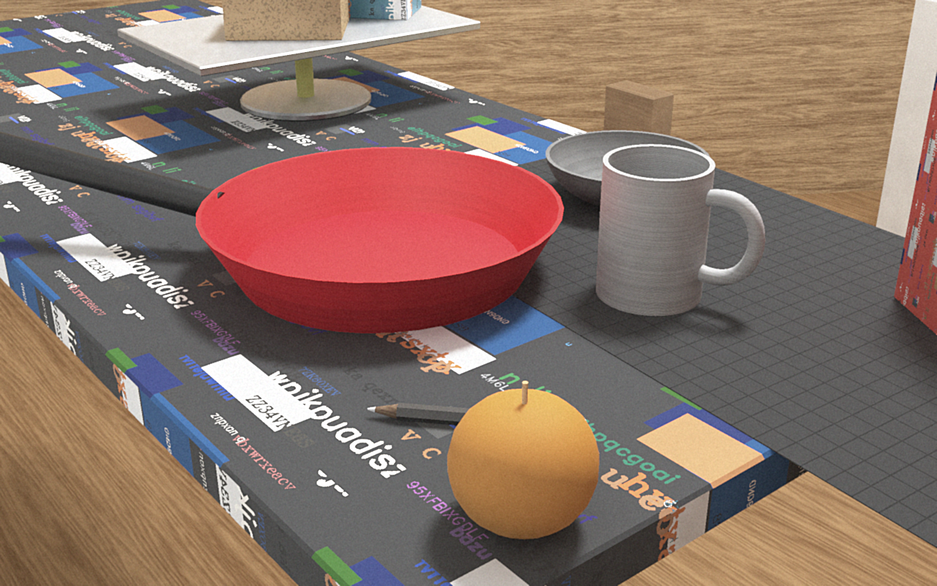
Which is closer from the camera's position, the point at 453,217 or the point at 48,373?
the point at 453,217

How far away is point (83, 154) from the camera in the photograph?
75.6 centimetres

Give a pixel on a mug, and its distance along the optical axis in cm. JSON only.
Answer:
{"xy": [664, 230], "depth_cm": 64.8}

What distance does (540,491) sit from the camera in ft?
1.469

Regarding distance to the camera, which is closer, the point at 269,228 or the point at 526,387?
the point at 526,387

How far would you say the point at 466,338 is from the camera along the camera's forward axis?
0.649 m

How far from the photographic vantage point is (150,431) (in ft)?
1.988

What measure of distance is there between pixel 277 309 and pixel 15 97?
0.610 meters

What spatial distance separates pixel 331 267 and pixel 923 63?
2.138 m

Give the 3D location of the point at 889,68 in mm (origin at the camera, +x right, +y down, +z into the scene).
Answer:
(1237, -660, 3202)

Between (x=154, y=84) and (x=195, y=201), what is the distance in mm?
476

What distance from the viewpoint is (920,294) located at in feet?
2.178

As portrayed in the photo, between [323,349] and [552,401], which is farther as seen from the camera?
[323,349]

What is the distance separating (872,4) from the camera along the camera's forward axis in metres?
3.109

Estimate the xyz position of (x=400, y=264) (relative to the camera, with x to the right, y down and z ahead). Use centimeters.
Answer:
(-4.6, -1.9, 73.2)

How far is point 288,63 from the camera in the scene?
4.079 feet

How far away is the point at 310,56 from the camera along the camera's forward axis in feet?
3.203

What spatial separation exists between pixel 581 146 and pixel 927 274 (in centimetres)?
31.6
